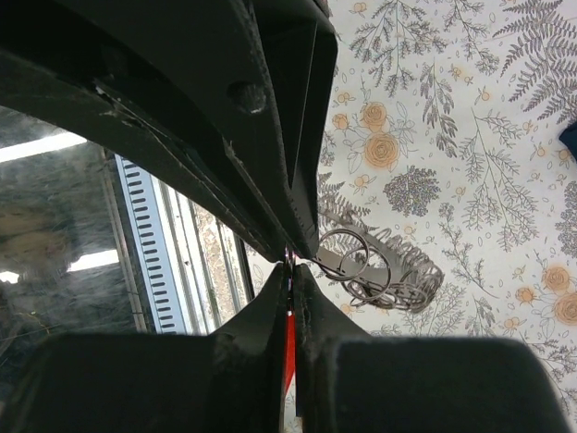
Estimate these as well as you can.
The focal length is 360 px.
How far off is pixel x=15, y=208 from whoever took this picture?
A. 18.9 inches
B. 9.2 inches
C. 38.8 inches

A

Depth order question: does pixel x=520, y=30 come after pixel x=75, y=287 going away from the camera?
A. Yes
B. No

B

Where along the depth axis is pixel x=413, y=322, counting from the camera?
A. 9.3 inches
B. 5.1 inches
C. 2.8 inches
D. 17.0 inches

D

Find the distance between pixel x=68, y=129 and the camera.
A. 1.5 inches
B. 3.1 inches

B

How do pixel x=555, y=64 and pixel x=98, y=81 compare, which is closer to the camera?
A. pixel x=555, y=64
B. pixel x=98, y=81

B

